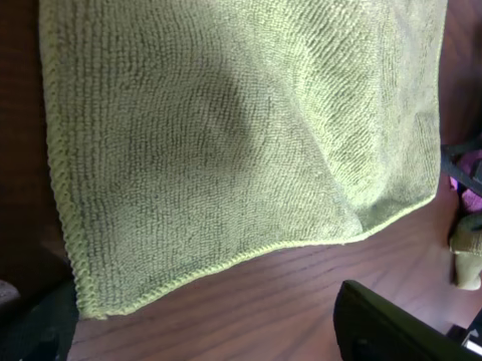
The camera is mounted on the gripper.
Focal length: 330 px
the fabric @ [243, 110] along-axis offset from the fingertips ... 1.9 in
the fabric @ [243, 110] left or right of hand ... Right
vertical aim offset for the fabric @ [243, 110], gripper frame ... 1.7 in up
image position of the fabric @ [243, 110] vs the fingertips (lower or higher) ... Higher
